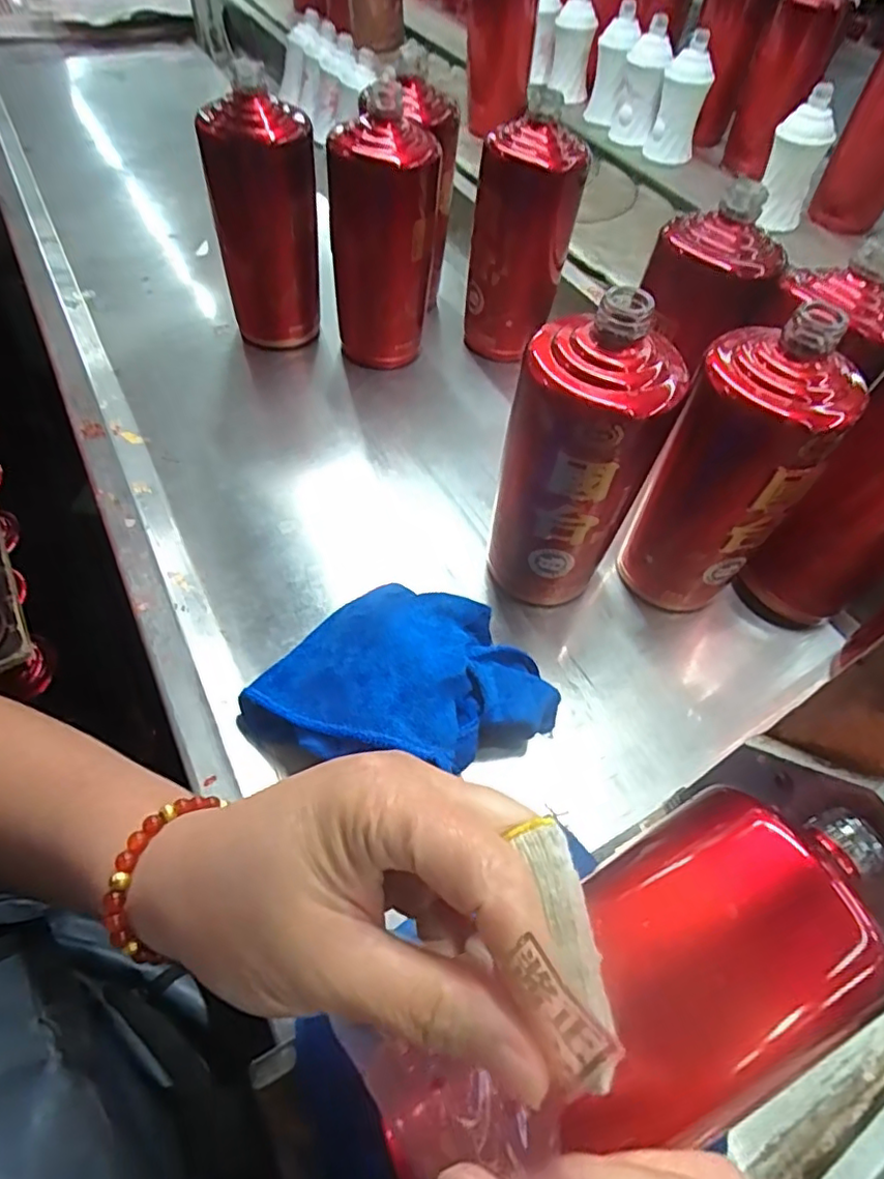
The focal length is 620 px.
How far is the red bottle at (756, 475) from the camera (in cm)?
37.2
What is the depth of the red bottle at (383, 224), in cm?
53.6
